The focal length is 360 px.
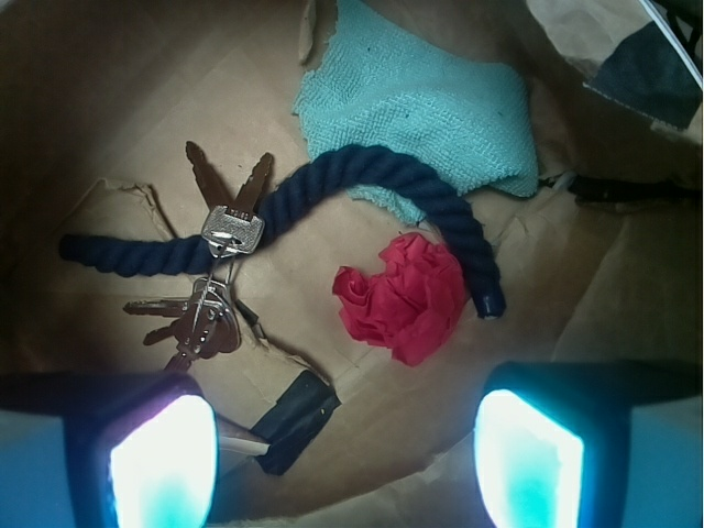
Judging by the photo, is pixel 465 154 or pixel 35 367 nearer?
pixel 465 154

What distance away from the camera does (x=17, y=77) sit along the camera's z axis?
131 millimetres

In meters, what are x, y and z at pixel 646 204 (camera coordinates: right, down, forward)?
(0.100, -0.021, 0.109)

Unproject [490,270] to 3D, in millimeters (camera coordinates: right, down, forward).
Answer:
(67, 0, 155)

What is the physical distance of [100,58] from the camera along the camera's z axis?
147 mm

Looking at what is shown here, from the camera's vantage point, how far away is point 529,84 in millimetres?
149

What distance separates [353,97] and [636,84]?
0.117 m

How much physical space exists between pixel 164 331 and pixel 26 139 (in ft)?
0.350

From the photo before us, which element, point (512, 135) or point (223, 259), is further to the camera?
point (223, 259)

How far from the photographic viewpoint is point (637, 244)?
111 millimetres

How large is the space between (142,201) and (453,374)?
16.9cm

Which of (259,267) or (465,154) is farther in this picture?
(259,267)

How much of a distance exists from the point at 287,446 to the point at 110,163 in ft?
0.534

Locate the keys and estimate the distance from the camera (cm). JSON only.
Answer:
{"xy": [197, 314], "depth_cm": 17.3}

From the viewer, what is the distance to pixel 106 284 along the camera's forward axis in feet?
0.572

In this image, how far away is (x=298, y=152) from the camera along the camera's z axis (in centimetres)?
17.2

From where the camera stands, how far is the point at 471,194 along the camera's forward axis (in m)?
0.166

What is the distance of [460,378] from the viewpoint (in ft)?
0.552
